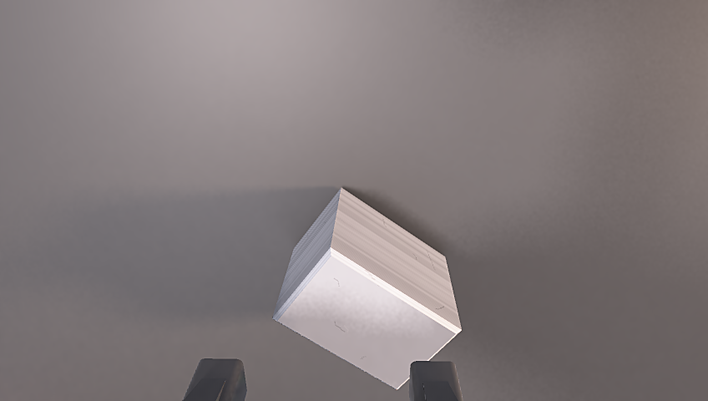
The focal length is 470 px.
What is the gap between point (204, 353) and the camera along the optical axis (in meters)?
0.202

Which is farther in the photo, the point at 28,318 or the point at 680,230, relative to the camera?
the point at 28,318

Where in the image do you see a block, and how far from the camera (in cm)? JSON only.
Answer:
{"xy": [368, 291], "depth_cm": 13.2}

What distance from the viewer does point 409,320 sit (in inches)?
5.34

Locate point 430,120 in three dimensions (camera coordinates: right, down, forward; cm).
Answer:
(2.5, -2.6, 15.3)

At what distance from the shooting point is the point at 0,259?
0.186 metres

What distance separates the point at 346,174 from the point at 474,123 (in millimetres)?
46

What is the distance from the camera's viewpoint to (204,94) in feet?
0.502

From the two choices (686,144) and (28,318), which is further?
(28,318)

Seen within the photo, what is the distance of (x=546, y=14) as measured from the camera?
0.138 metres

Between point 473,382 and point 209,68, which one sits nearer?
point 209,68

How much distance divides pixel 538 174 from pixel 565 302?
56 millimetres

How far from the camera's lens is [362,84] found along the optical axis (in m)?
0.149

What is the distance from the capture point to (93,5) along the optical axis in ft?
0.468

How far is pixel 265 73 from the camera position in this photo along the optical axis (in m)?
0.149

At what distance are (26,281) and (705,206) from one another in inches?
10.00

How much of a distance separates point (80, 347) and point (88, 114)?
0.351 ft

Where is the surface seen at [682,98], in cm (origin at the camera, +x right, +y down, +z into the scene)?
(10.1, -3.1, 14.6)
